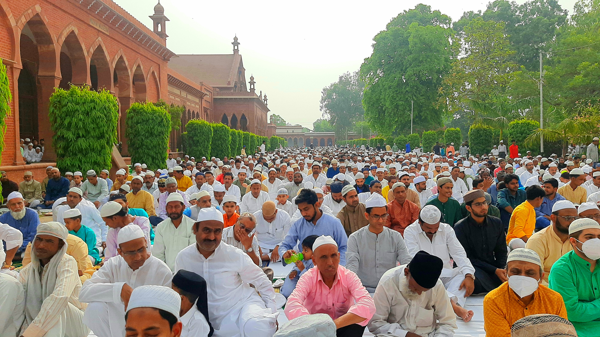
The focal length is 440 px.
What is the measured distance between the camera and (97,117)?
12508 mm

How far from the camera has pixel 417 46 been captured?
3600cm

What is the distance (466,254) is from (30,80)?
18.9 metres

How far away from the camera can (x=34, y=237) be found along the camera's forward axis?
3363 mm

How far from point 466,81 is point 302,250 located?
32204 millimetres

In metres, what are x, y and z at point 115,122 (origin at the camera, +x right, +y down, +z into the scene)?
(-5.62, -1.39, 13.34)

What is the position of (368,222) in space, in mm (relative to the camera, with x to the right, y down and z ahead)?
(874, 686, 5590)

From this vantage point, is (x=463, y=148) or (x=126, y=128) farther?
(x=463, y=148)

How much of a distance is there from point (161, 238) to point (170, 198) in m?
0.46

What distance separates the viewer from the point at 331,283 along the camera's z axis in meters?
3.36

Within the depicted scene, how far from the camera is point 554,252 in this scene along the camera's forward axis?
4.12 m

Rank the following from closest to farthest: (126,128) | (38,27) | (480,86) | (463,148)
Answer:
(38,27), (126,128), (463,148), (480,86)

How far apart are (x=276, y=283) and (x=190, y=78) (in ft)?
155

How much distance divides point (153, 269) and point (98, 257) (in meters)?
2.52

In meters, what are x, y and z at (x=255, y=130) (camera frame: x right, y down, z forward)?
(-4.89, -4.24, 48.34)

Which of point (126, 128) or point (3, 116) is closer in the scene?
point (3, 116)

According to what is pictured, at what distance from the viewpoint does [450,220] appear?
5.93m

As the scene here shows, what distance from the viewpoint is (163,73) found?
2477cm

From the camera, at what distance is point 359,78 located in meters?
42.8

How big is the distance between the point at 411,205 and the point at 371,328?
3.01 meters

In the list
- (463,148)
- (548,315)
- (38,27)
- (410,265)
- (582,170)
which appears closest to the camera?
(548,315)

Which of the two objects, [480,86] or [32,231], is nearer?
[32,231]

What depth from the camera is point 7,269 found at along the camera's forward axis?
3.69m
